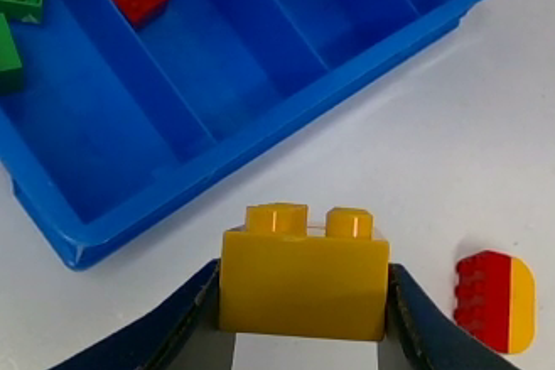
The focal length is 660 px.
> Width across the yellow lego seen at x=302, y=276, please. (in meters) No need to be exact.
It's about 0.03 m across.
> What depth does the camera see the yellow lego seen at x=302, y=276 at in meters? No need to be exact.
0.12 m or so.
